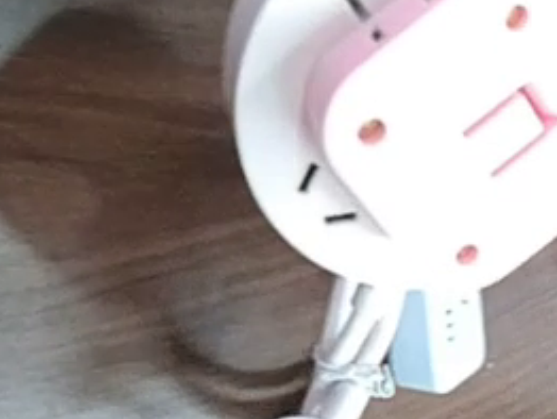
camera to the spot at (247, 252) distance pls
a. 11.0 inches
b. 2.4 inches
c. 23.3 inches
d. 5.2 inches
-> a
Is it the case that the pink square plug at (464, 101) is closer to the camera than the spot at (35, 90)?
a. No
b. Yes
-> b
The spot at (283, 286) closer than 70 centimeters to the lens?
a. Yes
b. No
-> a
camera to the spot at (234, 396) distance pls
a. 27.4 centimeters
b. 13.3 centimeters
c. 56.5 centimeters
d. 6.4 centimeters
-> a
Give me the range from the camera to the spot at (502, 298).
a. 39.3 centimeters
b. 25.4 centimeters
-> a
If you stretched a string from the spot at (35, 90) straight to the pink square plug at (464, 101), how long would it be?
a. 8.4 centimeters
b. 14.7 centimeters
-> b
